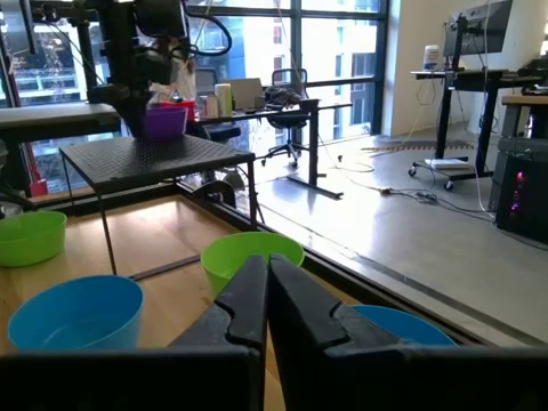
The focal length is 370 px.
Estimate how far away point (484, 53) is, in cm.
293.2
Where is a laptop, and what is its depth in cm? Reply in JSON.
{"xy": [248, 97], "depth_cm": 264.8}
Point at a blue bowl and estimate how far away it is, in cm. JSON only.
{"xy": [81, 315], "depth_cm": 39.5}
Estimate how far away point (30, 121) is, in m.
1.173
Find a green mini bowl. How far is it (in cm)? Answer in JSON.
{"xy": [228, 251], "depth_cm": 47.8}
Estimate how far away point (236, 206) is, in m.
0.753
